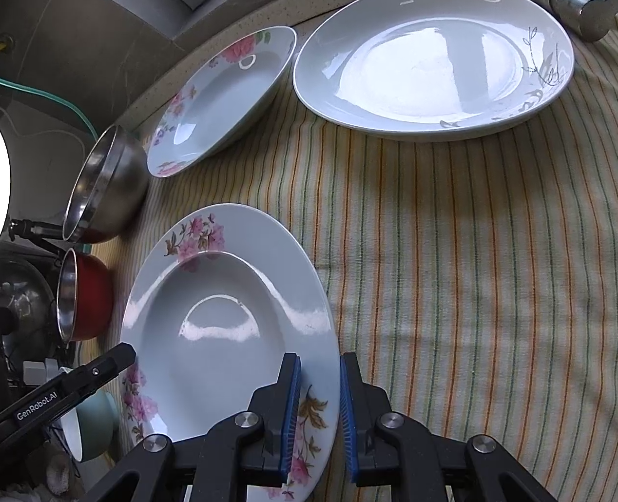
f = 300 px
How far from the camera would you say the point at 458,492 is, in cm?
Around 5.3 cm.
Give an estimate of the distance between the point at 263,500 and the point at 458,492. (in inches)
Around 4.0 in, point to point.
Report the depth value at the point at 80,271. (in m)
The depth is 0.251 m.
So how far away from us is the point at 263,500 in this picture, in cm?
Its depth is about 10.8 cm.
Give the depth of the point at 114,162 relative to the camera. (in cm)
24.3 cm or so.
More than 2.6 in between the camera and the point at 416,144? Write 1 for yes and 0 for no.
1
